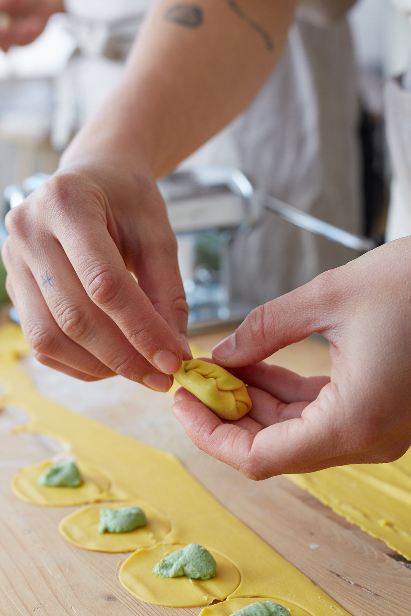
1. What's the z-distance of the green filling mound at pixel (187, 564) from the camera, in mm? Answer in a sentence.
The depth of the green filling mound at pixel (187, 564) is 454 mm.
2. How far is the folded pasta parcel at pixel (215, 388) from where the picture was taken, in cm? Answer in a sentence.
The z-distance from the camera to the folded pasta parcel at pixel (215, 388) is 46.7 cm.
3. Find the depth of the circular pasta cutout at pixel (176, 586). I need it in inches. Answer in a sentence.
The depth of the circular pasta cutout at pixel (176, 586) is 17.6 in.
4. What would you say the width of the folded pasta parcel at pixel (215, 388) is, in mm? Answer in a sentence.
The breadth of the folded pasta parcel at pixel (215, 388) is about 23 mm.
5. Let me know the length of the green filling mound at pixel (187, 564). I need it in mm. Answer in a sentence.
The span of the green filling mound at pixel (187, 564) along its longest direction is 34 mm.
